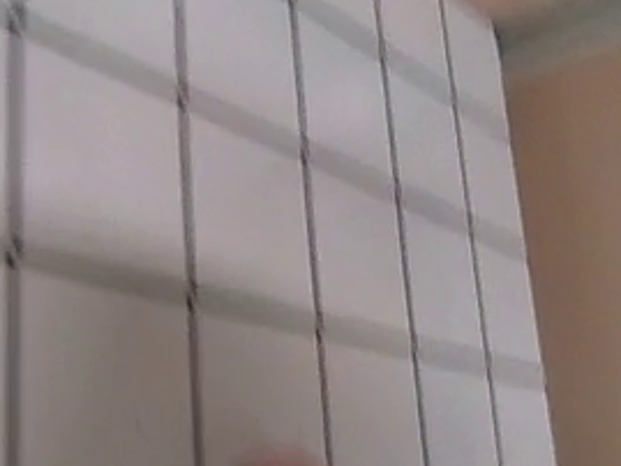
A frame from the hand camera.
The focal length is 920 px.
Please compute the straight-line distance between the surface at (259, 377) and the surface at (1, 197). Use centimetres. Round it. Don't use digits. sixteen centimetres
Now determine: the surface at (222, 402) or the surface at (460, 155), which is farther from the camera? the surface at (460, 155)
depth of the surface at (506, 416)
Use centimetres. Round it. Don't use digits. sixty-five centimetres
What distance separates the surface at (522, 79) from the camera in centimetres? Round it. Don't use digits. eighty-eight centimetres
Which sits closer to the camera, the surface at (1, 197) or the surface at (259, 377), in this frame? the surface at (1, 197)
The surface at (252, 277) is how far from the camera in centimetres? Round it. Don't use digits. forty-five centimetres
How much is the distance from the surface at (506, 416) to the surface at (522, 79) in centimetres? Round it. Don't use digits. thirty-five centimetres
